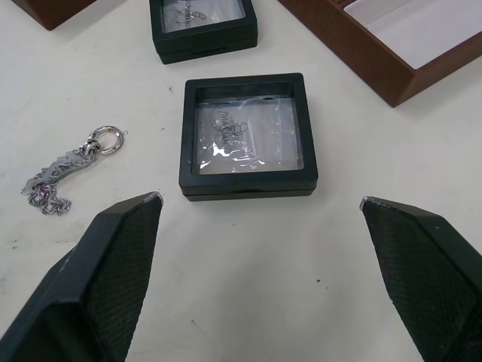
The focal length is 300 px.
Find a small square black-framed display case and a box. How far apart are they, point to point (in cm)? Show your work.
Small square black-framed display case: at (230, 30), depth ~ 18.1 cm
Box: at (402, 45), depth ~ 18.4 cm
Difference across the image ~ 11.0 cm
Depth difference = 18.4 - 18.1 = 0.3 cm
Total distance = sqrt(difference across the image**2 + depth difference**2) = sqrt(11.0**2 + 0.3**2) = 11.0 cm
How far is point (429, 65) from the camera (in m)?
0.15
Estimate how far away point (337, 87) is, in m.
0.18
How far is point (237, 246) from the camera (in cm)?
14.2
